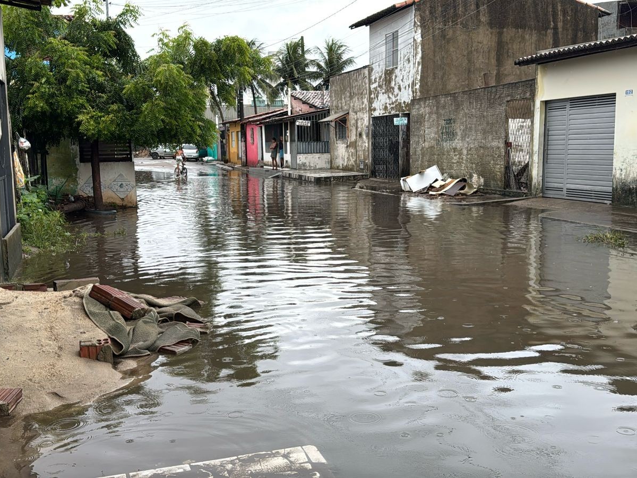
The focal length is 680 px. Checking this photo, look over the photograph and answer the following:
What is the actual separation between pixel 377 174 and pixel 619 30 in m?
11.5

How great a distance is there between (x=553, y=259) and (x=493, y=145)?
1103 cm

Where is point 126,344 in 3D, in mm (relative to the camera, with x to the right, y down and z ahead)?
(-1579, 867, 5648)

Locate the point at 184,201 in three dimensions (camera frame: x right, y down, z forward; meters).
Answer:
(-3.92, -1.09, 20.04)

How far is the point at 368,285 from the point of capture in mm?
8098

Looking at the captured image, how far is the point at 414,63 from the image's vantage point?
87.0ft

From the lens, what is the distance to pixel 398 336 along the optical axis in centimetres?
600

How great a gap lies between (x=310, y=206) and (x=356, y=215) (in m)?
2.57

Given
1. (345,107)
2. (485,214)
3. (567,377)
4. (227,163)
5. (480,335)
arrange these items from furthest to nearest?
(227,163) > (345,107) > (485,214) > (480,335) > (567,377)

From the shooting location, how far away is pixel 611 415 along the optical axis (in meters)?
4.23

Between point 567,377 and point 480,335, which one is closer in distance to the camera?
point 567,377

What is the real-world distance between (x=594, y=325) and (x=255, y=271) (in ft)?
14.5

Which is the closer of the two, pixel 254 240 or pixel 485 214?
pixel 254 240

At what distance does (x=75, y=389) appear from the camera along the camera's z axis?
4.82 meters

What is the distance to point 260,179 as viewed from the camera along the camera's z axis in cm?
3193

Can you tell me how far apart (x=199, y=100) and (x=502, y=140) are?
28.5 ft

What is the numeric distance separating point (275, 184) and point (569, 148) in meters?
13.7

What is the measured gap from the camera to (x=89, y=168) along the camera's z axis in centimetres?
1789

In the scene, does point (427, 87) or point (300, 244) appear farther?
point (427, 87)

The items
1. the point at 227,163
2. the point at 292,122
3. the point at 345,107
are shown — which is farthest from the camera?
the point at 227,163

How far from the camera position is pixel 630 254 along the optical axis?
9.87 metres

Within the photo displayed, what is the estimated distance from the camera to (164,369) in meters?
5.33

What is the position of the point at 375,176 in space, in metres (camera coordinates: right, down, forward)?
(2.49, -2.72, 29.83)
